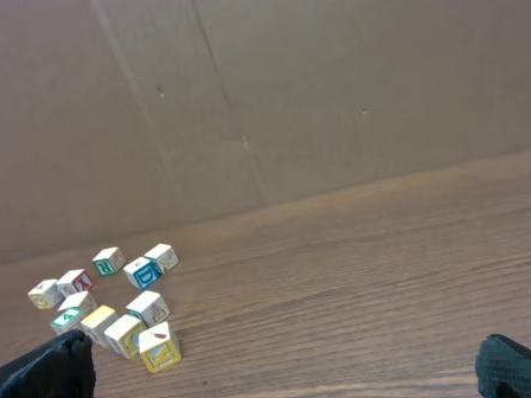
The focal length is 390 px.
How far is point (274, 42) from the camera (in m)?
0.54
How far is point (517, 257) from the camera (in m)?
0.37
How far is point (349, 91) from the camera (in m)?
0.56
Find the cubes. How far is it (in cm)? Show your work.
Location: (127, 332)
Edges: (117, 351), (134, 318)
Size in pixels = √((134 − 117)² + (351 − 318)²) = 37 px
Real size ≈ 3.6 cm
Distance from the camera = focal length × real size ÷ size in pixels = 390 × 3.6 ÷ 37 = 37.9 cm
